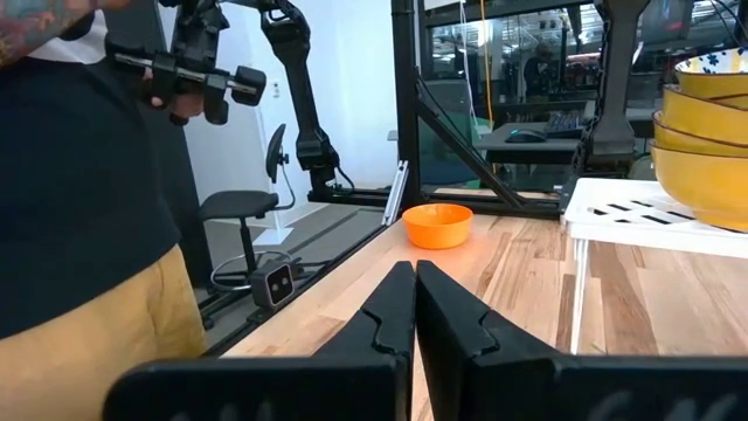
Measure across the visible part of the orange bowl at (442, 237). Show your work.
True span ≈ 10.6 cm
Opposite edges: (406, 226), (470, 226)
Span in pixels = 470 - 406 = 64 px
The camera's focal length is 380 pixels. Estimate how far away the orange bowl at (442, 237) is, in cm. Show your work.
Depth = focal length × true span / span in pixels = 380 × 10.6 / 64 = 62.9 cm
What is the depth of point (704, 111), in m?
0.24
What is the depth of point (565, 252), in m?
0.57
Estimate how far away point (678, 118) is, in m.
0.26
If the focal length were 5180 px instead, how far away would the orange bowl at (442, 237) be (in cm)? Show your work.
Depth = focal length × true span / span in pixels = 5180 × 10.6 / 64 = 857.9 cm
